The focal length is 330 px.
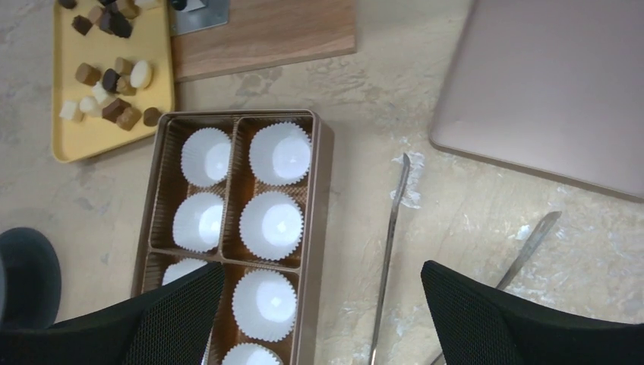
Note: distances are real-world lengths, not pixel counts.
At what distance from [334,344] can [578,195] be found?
277 millimetres

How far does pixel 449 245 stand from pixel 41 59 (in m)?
0.719

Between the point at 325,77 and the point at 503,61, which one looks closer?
the point at 503,61

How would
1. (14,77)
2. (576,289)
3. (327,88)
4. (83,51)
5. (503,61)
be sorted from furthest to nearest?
(14,77) → (83,51) → (327,88) → (503,61) → (576,289)

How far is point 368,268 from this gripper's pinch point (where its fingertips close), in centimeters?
21.0

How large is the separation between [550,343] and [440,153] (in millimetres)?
293

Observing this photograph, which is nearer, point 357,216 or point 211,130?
point 357,216

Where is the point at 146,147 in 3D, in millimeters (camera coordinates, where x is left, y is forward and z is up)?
(257, 462, 56)

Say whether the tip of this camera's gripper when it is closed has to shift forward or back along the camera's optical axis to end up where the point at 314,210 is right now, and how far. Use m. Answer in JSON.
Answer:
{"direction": "forward", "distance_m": 0.182}

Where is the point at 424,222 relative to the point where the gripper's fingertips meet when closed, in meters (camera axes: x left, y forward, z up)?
(-0.101, 0.188, 0.000)

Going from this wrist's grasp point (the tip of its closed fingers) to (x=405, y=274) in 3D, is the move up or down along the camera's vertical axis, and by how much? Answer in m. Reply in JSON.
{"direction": "down", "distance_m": 0.052}

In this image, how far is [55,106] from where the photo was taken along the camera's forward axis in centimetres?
49.7

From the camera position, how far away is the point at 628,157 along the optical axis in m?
0.288

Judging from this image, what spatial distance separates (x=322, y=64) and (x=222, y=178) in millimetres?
181

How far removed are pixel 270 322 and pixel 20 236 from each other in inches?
17.84

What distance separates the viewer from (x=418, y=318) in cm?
32.3

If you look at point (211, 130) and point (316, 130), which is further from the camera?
point (211, 130)

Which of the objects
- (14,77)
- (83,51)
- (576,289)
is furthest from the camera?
(14,77)

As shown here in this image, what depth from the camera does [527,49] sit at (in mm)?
326

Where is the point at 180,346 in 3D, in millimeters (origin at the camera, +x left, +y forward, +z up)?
(45, 99, -49)

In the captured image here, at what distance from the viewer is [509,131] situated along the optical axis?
1.048 ft

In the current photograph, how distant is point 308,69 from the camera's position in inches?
15.81

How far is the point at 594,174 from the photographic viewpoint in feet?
0.961

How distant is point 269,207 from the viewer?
0.363m

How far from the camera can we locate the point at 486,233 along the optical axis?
1.036ft

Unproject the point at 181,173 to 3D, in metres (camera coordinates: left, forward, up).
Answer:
(0.181, 0.406, 0.016)

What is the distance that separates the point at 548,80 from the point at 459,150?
0.107 metres
